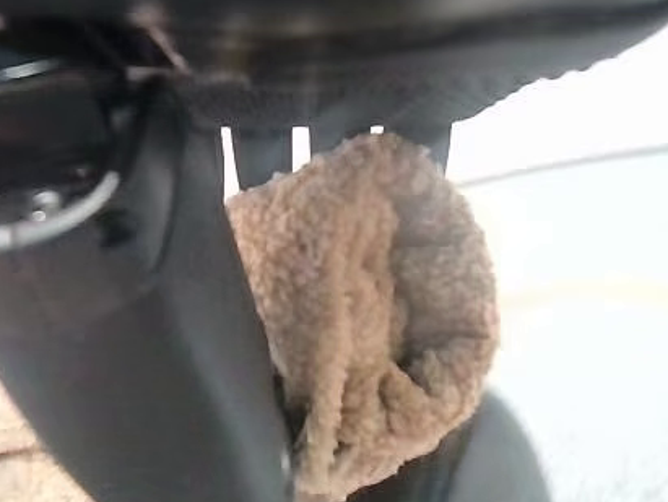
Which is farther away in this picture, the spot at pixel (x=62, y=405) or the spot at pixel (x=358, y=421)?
Given the spot at pixel (x=62, y=405) and the spot at pixel (x=358, y=421), the farther one from the lens is the spot at pixel (x=358, y=421).
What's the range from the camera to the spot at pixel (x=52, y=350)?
The spot at pixel (x=52, y=350) sits 0.055 m from the camera.
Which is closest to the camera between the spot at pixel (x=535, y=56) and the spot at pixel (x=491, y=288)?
Comparing how far the spot at pixel (x=535, y=56) and the spot at pixel (x=491, y=288) are from the camera, the nearer is the spot at pixel (x=535, y=56).
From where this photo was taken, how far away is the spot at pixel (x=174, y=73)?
In this image, the depth of the spot at pixel (x=174, y=73) is roughly 0.059 m.
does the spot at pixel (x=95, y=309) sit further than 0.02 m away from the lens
Yes
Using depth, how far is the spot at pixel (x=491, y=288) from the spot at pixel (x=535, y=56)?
The distance separating the spot at pixel (x=491, y=288) and the spot at pixel (x=535, y=56) is roughly 0.039 m.
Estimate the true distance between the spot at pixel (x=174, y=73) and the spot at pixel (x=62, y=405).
Straight-line distance, the spot at pixel (x=174, y=73) to the spot at pixel (x=62, y=405): 0.044 m.
